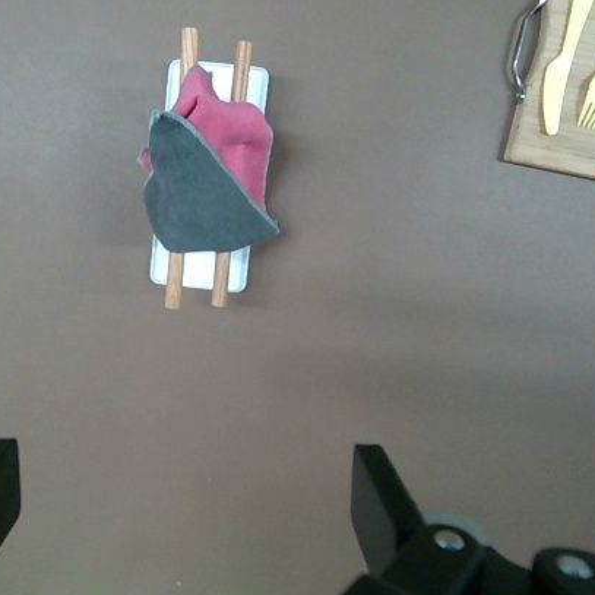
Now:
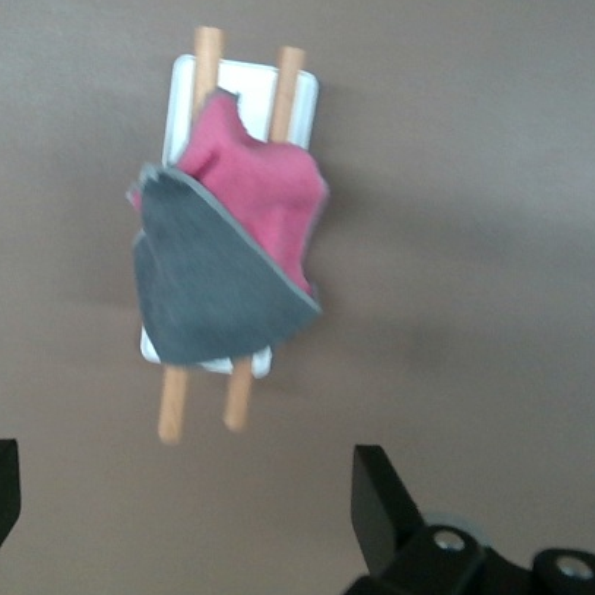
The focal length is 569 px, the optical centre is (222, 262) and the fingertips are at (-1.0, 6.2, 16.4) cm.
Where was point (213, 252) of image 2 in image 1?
[198, 168]
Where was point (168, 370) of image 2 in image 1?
[170, 255]
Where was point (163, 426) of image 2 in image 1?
[167, 298]
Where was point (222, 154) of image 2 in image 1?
[200, 100]
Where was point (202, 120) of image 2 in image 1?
[187, 82]
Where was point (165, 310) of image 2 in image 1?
[167, 211]
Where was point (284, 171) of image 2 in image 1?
[243, 117]
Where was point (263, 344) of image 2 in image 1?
[237, 244]
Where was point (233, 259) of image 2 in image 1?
[211, 175]
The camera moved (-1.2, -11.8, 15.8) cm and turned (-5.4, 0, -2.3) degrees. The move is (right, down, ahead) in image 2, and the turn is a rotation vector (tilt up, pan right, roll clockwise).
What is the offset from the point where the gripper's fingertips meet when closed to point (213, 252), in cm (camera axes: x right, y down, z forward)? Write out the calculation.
Match in image 1: (198, 168)
Lens distortion: small
With the camera's turn undone = (198, 168) rotated by (5.4, 0, 2.3) degrees = (202, 111)
Disparity in y = 111 − 252 = -141 px
Pixels from centre = 111 − 262 = -151 px
Depth = (focal length × move down − pixels from centre × move ahead) ÷ disparity = (569 × (-11.8) − (-151) × 15.8) ÷ (-141) = (-6714.2 − (-2385.8)) ÷ (-141) = -4328.4 ÷ (-141) = 30.7 cm
Right of the camera = (x − centre x) × depth ÷ focal length = (213 − 222) × 30.7 ÷ 569 = -0.5 cm
Down from the camera = (y − centre y) × depth ÷ focal length = (252 − 262) × 30.7 ÷ 569 = -0.5 cm
Offset = (right, down, depth) − fingertips = (-0.5, -0.5, 30.7) − (-1.0, 6.2, 16.4) = (0.5, -6.7, 14.3) cm
Between the fingers? no
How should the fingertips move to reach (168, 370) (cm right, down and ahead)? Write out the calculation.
Match in image 1: (170, 255)
Lens distortion: small
With the camera's turn undone = (170, 255) rotated by (5.4, 0, 2.3) degrees = (171, 199)
Disparity in y = 199 − 370 = -171 px
Pixels from centre = 199 − 262 = -63 px
Depth = (focal length × move down − pixels from centre × move ahead) ÷ disparity = (569 × (-11.8) − (-63) × 15.8) ÷ (-171) = (-6714.2 − (-995.4)) ÷ (-171) = -5718.8 ÷ (-171) = 33.4 cm
Right of the camera = (x − centre x) × depth ÷ focal length = (168 − 222) × 33.4 ÷ 569 = -3.2 cm
Down from the camera = (y − centre y) × depth ÷ focal length = (370 − 262) × 33.4 ÷ 569 = 6.3 cm
Offset = (right, down, depth) − fingertips = (-3.2, 6.3, 33.4) − (-1.0, 6.2, 16.4) = (-2.2, 0.1, 17.0) cm
Between the fingers? no
